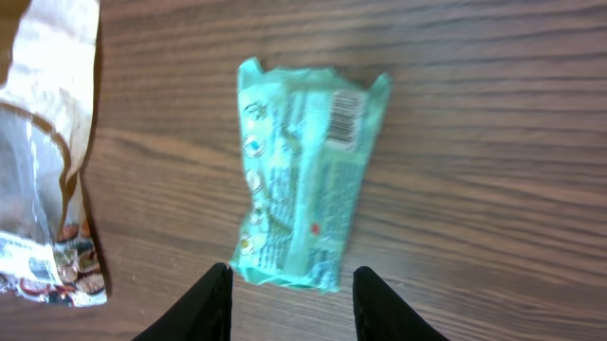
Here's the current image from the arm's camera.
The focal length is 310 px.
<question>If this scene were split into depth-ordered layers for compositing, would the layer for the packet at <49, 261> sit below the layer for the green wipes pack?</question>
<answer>yes</answer>
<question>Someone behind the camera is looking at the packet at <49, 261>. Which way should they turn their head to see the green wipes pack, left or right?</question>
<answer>right</answer>
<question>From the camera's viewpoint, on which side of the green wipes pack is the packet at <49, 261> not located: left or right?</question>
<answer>right</answer>
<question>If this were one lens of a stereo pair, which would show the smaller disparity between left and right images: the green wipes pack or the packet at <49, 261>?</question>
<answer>the packet</answer>
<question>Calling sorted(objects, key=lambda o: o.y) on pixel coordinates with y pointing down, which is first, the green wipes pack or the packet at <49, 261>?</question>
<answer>the green wipes pack</answer>
